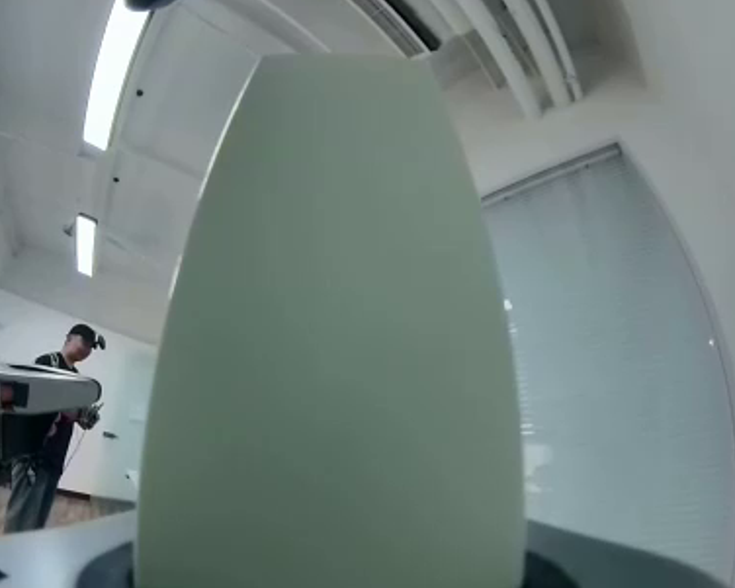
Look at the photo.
The range from the camera to point 587,297 is 91.0 cm.
The range from the camera to point 589,307 is 89.0 cm.
The range from the camera to point 67,254 is 313.4 cm.
